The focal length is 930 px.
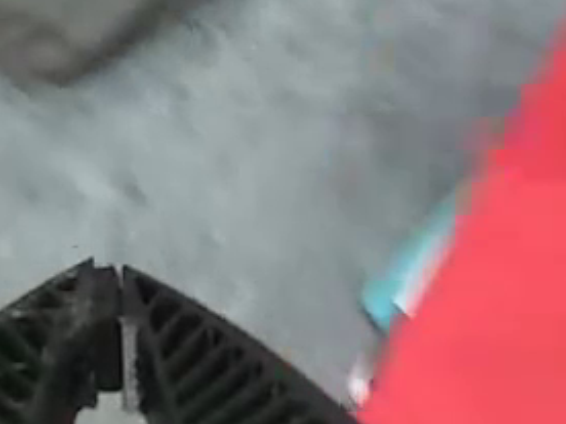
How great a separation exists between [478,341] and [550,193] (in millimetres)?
38

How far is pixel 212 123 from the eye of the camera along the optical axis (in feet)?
0.819

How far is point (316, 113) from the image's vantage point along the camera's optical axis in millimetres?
258

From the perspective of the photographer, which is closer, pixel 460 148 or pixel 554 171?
pixel 554 171

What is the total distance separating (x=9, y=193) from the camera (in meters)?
0.237

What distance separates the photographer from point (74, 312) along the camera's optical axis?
0.124m

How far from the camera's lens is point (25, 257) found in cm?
24.1

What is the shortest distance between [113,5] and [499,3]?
10.9 centimetres

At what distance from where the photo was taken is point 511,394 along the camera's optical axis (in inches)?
8.82

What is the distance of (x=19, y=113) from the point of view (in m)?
0.233

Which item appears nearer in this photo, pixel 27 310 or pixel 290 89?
pixel 27 310

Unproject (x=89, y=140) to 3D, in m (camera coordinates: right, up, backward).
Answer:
(-0.051, 0.019, -0.240)

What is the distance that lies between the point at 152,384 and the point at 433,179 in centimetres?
16.9

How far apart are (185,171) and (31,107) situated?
4.5cm

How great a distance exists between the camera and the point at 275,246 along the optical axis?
0.860 ft

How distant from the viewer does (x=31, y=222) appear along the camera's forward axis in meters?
0.240

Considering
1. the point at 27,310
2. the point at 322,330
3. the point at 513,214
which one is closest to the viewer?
the point at 27,310

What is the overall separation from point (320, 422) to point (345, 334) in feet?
0.561

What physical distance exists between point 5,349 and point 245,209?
0.146 metres

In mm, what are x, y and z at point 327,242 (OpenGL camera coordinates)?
(12, -9, -267)

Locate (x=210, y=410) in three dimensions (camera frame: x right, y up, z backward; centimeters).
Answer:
(-0.8, -2.3, -10.8)

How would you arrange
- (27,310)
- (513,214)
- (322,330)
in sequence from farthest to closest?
(322,330) → (513,214) → (27,310)
